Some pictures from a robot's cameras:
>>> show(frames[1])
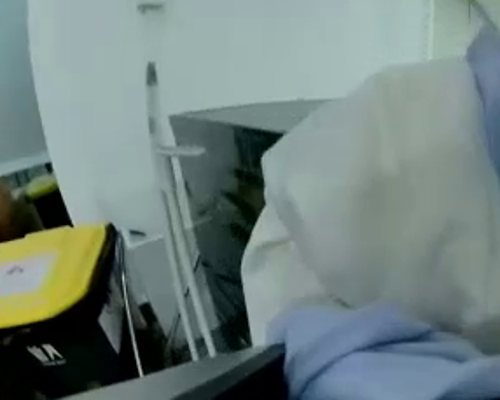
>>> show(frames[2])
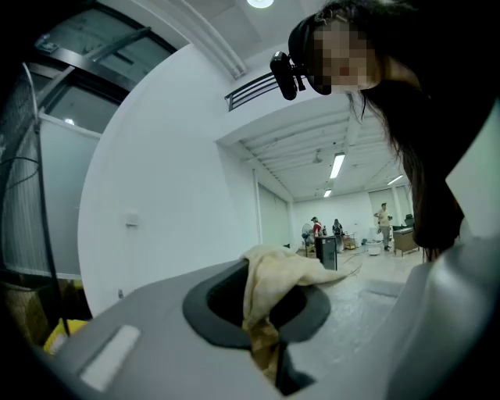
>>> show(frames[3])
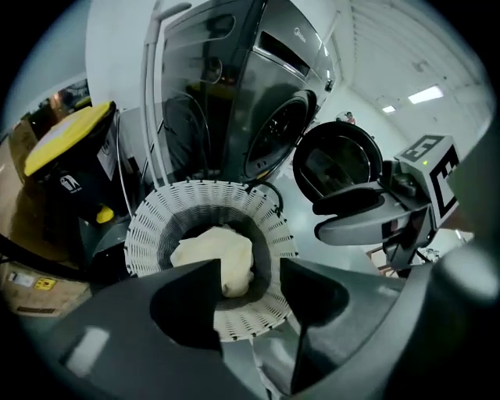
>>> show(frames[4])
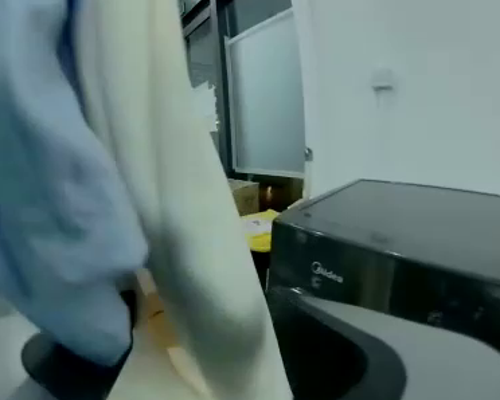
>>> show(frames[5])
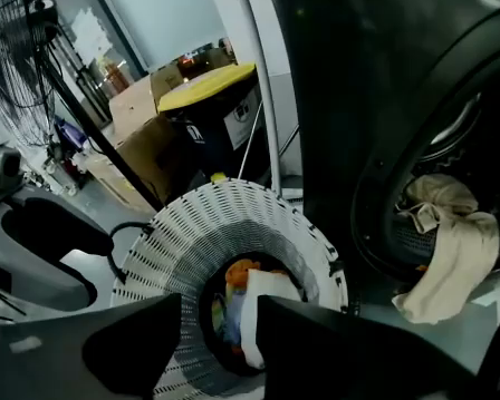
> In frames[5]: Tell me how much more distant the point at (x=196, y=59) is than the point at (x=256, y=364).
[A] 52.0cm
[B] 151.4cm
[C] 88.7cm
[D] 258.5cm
[C] 88.7cm
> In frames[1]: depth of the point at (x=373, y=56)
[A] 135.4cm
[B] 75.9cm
[A] 135.4cm
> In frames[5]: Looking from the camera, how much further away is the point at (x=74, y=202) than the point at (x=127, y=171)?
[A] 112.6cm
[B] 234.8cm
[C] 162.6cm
[A] 112.6cm
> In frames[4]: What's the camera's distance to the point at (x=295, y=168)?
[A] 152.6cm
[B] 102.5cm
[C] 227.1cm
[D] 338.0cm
[A] 152.6cm
